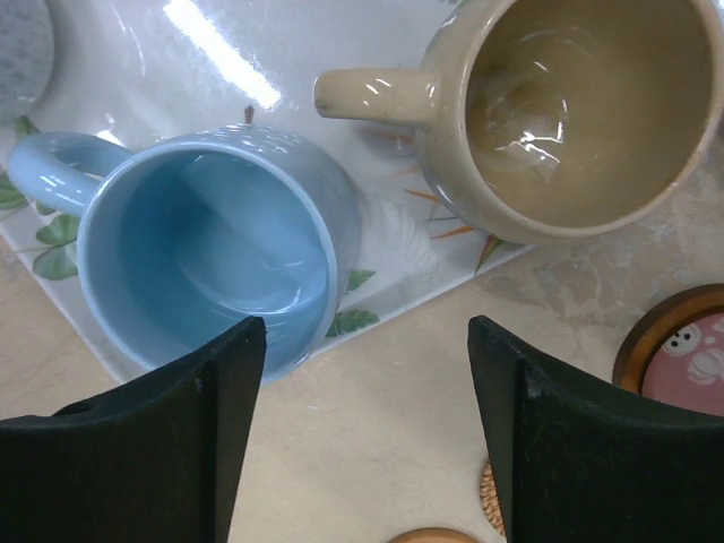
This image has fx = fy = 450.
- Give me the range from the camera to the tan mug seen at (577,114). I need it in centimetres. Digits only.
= 19.8
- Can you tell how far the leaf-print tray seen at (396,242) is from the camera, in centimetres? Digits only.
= 23.7
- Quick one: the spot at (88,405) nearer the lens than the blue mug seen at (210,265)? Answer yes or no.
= yes
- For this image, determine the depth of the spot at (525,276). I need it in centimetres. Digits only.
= 24.8
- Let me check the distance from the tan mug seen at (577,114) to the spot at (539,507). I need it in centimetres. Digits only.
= 17.2
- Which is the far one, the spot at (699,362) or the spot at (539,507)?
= spot at (699,362)
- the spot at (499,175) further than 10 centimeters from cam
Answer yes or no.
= yes
